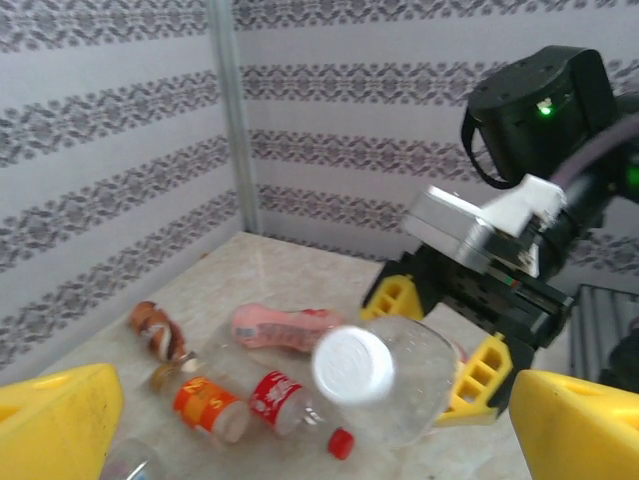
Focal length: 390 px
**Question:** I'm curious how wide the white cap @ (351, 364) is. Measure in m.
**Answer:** I'd say 0.033 meters.

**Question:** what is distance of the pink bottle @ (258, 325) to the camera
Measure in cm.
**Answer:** The depth is 58.5 centimeters.

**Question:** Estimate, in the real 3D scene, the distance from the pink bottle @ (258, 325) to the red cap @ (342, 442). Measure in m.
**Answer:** Around 0.215 meters, point to point.

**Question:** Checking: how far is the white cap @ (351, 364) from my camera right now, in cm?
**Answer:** 15.6 centimeters, roughly.

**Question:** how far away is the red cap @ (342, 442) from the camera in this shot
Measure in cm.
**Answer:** Around 43.0 centimeters.

